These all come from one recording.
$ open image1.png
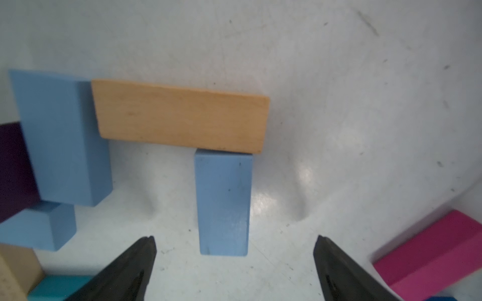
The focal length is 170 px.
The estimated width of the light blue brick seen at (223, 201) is 0.03 m.
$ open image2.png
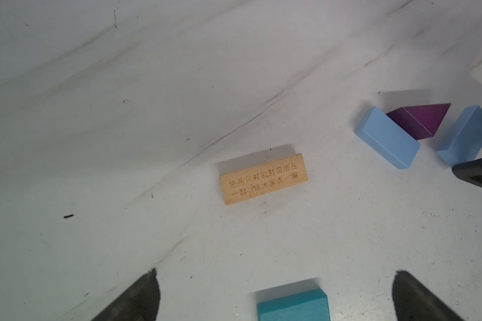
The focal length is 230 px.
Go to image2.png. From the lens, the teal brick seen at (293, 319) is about 0.19 m away.
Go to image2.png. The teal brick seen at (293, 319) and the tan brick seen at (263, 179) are 0.11 m apart.
